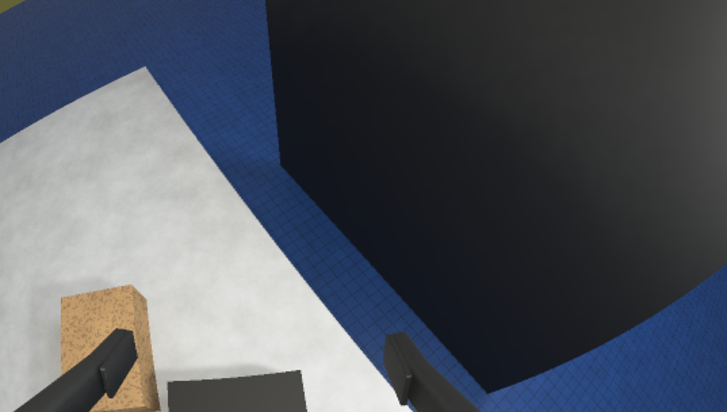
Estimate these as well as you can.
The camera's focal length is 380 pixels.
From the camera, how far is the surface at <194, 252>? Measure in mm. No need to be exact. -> 494 millimeters.
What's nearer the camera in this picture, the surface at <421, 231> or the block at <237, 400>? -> The block at <237, 400>.
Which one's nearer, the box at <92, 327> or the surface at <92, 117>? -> The box at <92, 327>.
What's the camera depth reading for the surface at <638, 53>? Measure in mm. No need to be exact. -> 334 millimeters.
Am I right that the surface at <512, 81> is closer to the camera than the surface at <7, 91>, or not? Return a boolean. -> True
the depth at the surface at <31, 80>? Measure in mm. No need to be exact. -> 1594 millimeters.
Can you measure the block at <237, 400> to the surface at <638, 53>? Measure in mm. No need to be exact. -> 578 millimeters.
